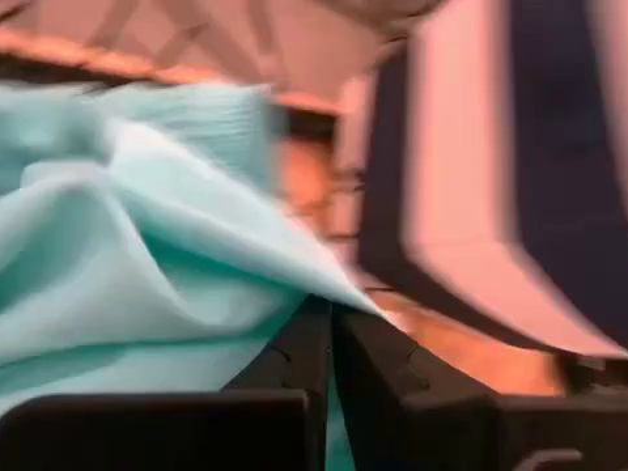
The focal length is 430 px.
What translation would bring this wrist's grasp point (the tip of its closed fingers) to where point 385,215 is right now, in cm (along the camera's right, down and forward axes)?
(5.0, -3.6, 22.1)

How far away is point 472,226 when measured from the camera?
267 millimetres

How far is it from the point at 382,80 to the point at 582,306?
0.818 feet

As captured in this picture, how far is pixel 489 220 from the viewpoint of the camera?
0.849 feet

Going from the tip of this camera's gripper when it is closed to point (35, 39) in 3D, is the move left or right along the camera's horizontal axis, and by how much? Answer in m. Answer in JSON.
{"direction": "left", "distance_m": 0.166}

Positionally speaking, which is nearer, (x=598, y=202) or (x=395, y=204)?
(x=598, y=202)

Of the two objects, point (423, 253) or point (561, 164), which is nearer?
point (561, 164)

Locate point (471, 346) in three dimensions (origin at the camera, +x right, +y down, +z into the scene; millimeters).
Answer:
(174, 122, 474)

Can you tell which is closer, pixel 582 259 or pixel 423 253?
pixel 582 259

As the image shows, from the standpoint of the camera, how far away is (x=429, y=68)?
349mm

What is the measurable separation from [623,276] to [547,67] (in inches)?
5.02

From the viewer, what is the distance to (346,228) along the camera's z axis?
0.36 meters

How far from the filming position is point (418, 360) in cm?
7.0

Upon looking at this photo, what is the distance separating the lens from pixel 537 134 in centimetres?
24.9

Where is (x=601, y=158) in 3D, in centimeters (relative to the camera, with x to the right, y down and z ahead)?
(14.3, -3.8, 21.7)

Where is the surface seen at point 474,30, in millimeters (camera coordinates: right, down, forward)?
(120, -153, 323)

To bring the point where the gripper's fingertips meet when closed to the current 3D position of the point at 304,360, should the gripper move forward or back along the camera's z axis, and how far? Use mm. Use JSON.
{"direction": "back", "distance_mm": 41}

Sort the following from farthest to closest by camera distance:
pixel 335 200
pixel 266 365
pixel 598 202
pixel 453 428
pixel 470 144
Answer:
pixel 335 200
pixel 470 144
pixel 598 202
pixel 266 365
pixel 453 428

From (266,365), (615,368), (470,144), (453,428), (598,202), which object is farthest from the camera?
(615,368)

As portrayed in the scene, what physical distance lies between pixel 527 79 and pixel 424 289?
165 millimetres

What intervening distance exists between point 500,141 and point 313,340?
236 mm

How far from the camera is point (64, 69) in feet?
0.80

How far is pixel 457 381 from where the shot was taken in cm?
6.3

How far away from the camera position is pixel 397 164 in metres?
0.34

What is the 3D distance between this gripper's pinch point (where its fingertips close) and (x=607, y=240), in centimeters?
17.8

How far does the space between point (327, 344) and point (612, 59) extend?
0.793 feet

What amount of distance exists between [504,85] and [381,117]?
116mm
